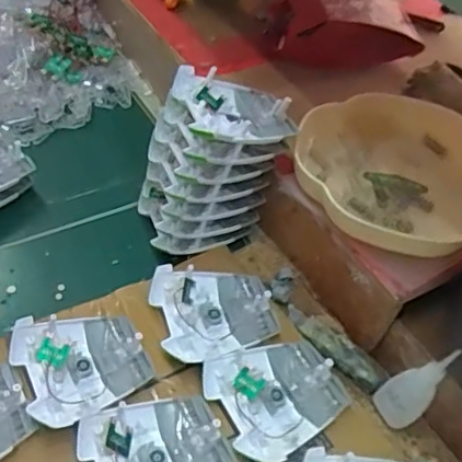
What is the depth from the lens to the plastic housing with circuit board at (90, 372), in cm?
52.1
